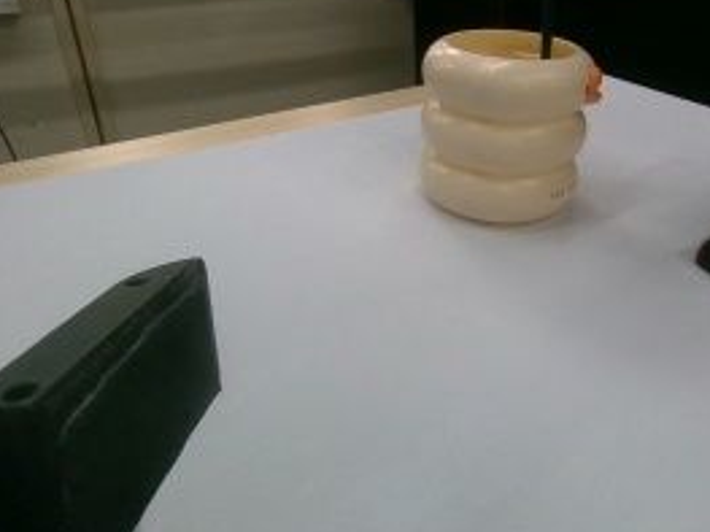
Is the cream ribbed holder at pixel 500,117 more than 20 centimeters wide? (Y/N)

N

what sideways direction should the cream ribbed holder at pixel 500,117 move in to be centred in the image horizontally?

left

